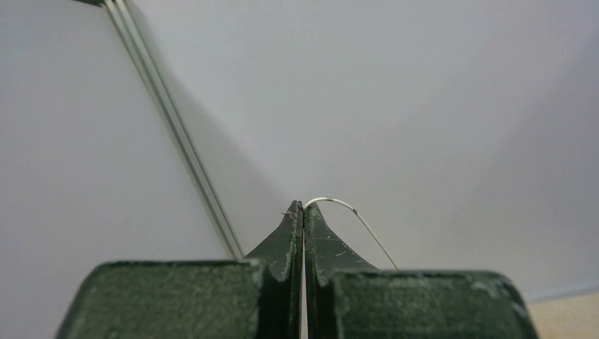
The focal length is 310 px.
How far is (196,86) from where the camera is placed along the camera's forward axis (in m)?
0.656

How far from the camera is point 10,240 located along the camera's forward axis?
0.350m

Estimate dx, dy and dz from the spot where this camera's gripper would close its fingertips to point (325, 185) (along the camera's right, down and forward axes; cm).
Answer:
(4.8, 1.7, 55.9)

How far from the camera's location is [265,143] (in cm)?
68.5

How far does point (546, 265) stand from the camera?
0.736m

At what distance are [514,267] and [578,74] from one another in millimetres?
438

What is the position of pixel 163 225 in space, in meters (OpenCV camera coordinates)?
(-0.268, 0.106, 0.576)

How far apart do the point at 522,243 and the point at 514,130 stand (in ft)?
0.930

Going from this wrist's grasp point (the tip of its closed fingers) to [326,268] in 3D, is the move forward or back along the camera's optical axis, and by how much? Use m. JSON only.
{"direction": "back", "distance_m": 0.077}

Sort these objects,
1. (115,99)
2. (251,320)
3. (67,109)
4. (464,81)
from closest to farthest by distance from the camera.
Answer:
(251,320), (67,109), (115,99), (464,81)

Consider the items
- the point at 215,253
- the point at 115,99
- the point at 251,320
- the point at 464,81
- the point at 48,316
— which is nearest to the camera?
the point at 251,320

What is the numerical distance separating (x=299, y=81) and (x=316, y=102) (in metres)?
0.056

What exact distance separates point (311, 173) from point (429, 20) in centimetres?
39.2

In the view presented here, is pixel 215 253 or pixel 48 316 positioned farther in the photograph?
pixel 215 253

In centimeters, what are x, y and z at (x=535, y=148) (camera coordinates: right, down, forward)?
(49.5, -4.5, 64.8)

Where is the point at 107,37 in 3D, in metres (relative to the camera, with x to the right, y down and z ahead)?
(-0.388, -0.261, 0.594)

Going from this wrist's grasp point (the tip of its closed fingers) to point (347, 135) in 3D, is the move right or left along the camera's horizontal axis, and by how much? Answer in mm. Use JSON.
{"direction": "right", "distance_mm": 95}

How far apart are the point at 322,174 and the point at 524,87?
0.451 meters

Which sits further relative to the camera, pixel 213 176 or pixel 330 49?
pixel 213 176

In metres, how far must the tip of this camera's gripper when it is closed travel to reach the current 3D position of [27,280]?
0.394

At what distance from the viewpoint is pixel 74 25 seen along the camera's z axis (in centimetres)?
53.0

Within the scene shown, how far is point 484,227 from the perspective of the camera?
2.346 ft

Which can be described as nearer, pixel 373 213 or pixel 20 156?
pixel 20 156

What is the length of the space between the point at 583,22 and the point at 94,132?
35.55 inches

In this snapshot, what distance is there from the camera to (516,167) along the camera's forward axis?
66.4 centimetres

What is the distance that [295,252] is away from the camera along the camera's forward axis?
3.40 inches

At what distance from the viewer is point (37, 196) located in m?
0.391
